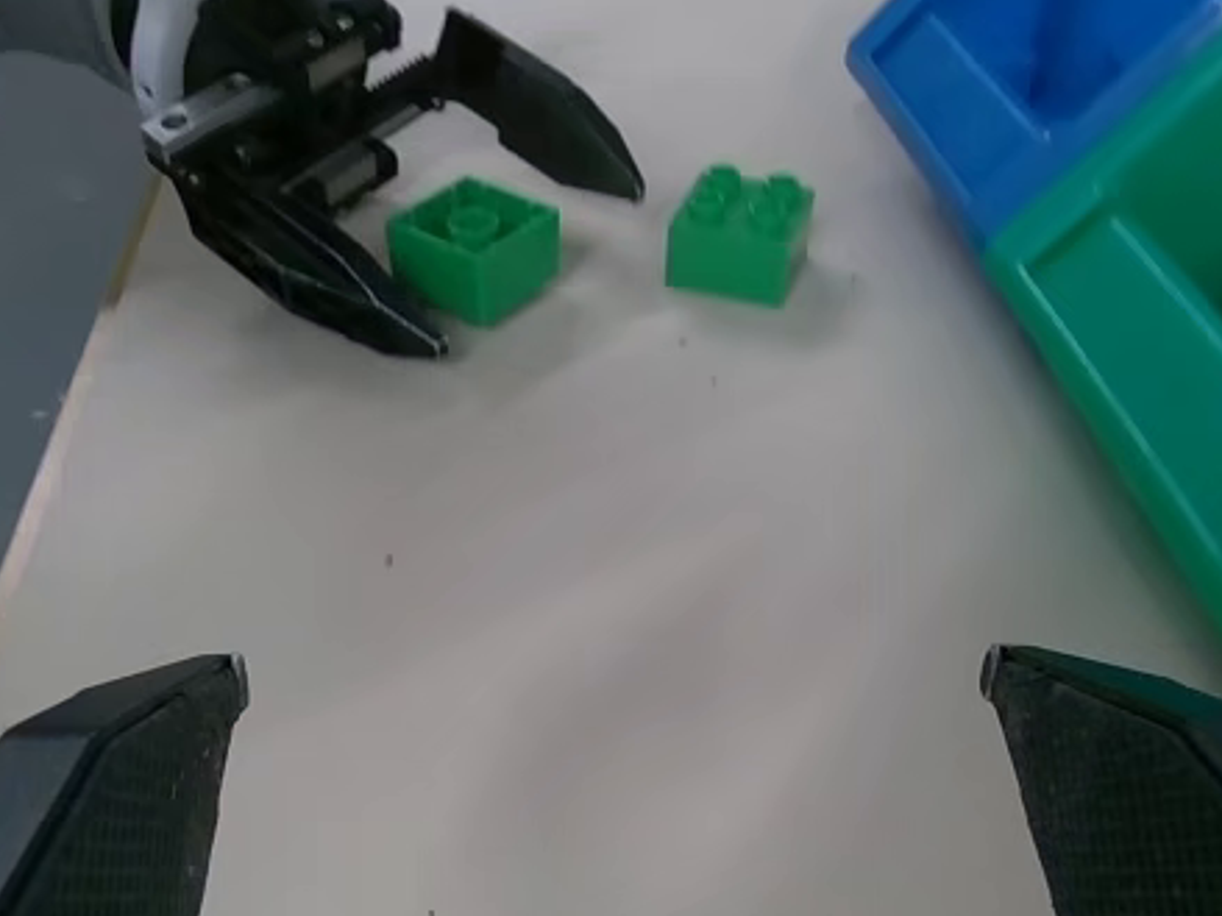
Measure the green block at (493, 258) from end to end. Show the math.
Physical size: about 4.4 cm
Edges: (392, 221), (551, 280)
Size in the image = sqrt((551 - 392)^2 + (280 - 221)^2) = 170 px
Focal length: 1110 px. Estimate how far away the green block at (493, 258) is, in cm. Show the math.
Depth = focal length * physical size / size in the image = 1110 * 4.4 / 170 = 28.7 cm
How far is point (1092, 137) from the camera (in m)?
0.243
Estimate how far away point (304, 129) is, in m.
0.288
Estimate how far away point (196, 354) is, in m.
0.279
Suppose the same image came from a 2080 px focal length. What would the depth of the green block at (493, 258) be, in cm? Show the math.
Depth = focal length * physical size / size in the image = 2080 * 4.4 / 170 = 53.8 cm
